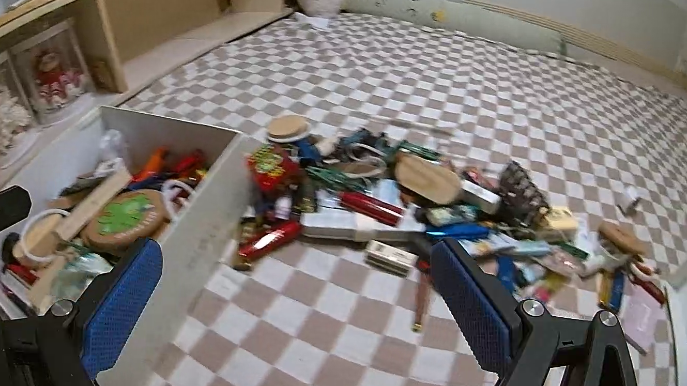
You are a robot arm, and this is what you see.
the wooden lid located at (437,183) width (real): 0.043 m
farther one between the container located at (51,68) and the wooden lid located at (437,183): the container
